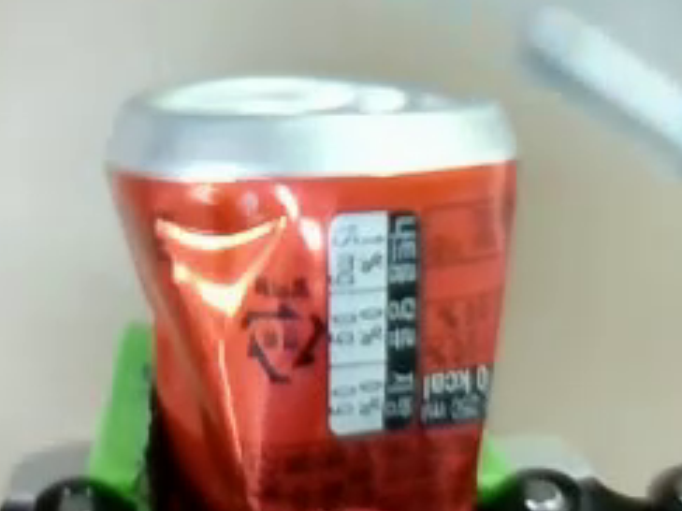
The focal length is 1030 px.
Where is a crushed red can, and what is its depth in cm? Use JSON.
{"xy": [318, 220], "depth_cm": 10.0}
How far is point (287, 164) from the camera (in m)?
0.101
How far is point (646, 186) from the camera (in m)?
0.244
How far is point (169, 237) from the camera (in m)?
0.104
